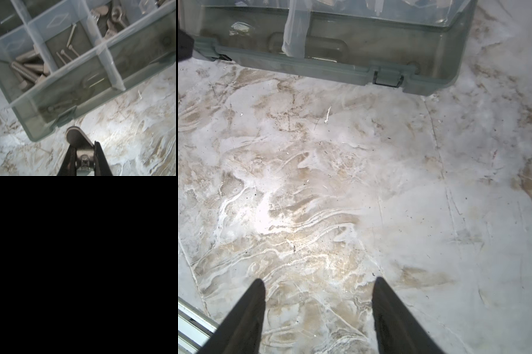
The table at 316,183 lies at a distance from the spot at 201,244 of about 18 centimetres.
The spot at 224,243 lies at a distance from the spot at 224,205 of about 5 centimetres.
The spot at 389,310 lies at a distance from the spot at 489,75 of about 24 centimetres.
The spot at 189,71 lies at a distance from the spot at 348,252 of about 30 centimetres.
The camera's distance to the spot at 489,75 comes out to 23 centimetres.
Along the camera's viewing axis, the table at 316,183 is 24 centimetres out.
Measured from the camera, the closer of the spot at 189,71 and the spot at 389,310 is the spot at 389,310.
